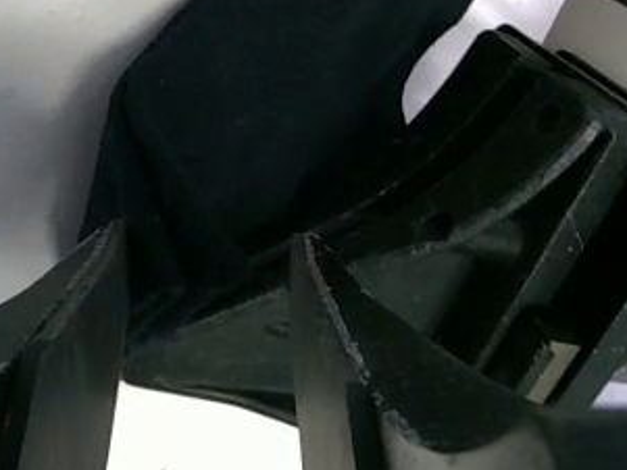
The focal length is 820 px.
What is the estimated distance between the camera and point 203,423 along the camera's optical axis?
0.887 feet

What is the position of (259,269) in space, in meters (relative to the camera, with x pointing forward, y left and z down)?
(0.191, 0.013, 0.008)

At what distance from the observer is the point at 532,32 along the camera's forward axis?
0.31m

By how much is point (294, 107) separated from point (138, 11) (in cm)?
5.8

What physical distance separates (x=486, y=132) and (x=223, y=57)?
0.07m

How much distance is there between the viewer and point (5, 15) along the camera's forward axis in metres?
0.14

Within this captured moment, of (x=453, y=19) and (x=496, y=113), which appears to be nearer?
(x=496, y=113)

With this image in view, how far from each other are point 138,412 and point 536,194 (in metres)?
0.13

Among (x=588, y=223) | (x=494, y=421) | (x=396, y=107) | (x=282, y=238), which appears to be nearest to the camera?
(x=494, y=421)

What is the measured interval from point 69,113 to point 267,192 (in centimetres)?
6.6

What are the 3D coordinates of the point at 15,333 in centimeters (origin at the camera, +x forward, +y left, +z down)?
(9.3, 3.4, 1.1)

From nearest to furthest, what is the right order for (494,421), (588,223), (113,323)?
(494,421) → (113,323) → (588,223)

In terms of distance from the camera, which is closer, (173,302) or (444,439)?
(444,439)

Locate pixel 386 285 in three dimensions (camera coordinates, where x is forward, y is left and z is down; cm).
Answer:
(19.0, -1.6, 1.1)

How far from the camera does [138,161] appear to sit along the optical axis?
17.7cm

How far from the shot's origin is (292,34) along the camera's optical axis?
19.8 centimetres

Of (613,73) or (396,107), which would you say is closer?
(613,73)

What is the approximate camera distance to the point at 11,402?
76 mm

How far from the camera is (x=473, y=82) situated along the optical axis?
0.20 metres

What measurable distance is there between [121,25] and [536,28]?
0.20m

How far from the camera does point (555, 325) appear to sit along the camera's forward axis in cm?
19.7

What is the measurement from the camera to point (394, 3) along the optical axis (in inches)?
8.71
